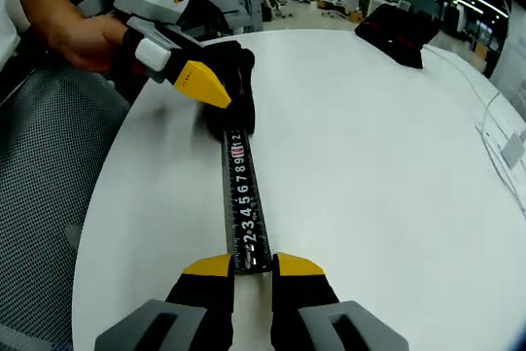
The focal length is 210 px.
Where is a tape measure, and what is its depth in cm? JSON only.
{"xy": [247, 237], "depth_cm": 11.9}
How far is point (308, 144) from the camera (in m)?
0.198
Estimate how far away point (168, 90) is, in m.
0.299
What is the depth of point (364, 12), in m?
2.816
